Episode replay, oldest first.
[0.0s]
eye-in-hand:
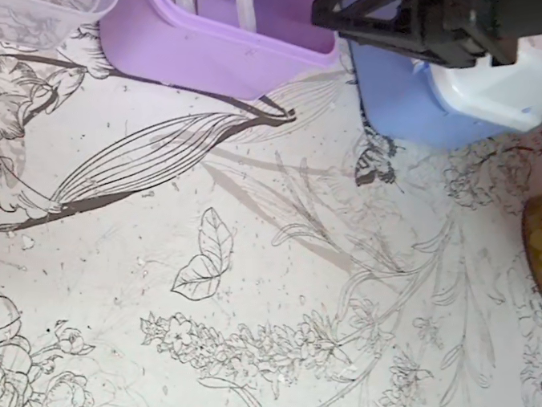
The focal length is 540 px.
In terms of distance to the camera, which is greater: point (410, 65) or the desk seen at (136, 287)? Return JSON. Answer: {"result": "point (410, 65)"}
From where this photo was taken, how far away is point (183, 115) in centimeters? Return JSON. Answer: {"result_cm": 37.4}
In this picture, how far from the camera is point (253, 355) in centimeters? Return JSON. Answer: {"result_cm": 35.8}
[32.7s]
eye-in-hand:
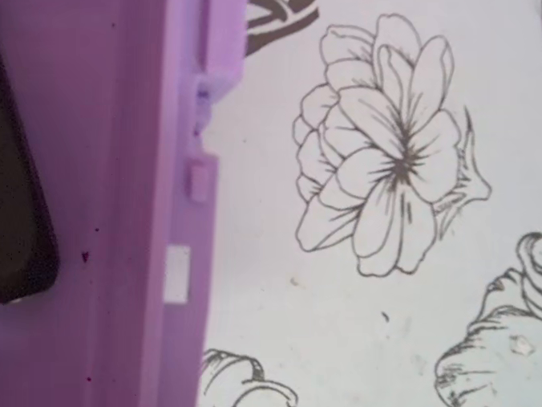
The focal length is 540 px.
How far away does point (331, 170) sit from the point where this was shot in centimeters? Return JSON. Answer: {"result_cm": 15.5}
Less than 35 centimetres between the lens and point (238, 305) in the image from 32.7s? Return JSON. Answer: {"result": true}
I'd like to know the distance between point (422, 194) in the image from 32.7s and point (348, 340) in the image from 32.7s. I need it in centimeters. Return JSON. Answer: {"result_cm": 4.3}
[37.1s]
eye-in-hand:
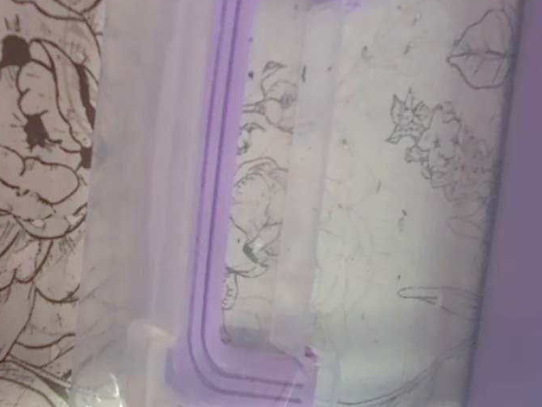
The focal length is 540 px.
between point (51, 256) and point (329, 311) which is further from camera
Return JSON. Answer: {"result": "point (329, 311)"}
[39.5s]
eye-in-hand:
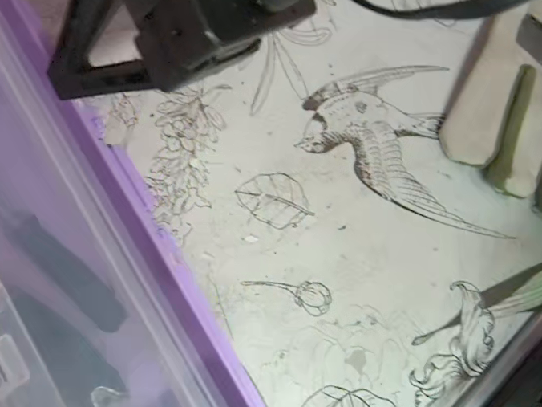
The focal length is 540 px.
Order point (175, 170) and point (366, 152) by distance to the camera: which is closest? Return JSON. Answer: {"result": "point (175, 170)"}
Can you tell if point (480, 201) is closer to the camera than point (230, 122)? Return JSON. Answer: {"result": false}
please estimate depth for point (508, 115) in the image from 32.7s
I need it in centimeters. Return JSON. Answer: {"result_cm": 17.2}
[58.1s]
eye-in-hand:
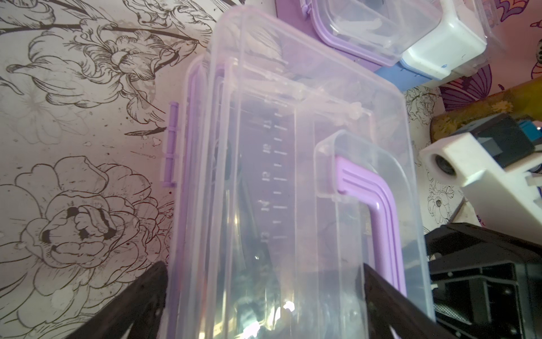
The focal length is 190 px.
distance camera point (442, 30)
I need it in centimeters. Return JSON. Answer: {"result_cm": 24.5}
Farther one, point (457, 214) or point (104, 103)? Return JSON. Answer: {"result": "point (457, 214)"}
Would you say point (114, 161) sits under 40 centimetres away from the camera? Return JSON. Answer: {"result": true}
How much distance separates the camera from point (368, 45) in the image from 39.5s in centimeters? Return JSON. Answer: {"result_cm": 40.1}
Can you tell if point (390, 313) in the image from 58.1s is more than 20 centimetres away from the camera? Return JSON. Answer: {"result": false}
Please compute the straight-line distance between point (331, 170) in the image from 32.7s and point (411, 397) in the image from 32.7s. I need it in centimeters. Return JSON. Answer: {"result_cm": 6.2}
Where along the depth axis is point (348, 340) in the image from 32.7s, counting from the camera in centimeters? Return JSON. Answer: {"result_cm": 15.6}
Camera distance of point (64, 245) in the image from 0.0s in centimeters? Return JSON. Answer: {"result_cm": 28.4}
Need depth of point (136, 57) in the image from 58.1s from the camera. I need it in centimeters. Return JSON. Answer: {"result_cm": 17.7}
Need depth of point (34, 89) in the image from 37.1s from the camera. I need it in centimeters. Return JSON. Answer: {"result_cm": 11.6}
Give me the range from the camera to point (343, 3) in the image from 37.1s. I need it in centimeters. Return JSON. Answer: {"result_cm": 17.0}
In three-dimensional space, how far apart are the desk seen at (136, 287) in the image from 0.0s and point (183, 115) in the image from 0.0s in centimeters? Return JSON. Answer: {"result_cm": 12.3}
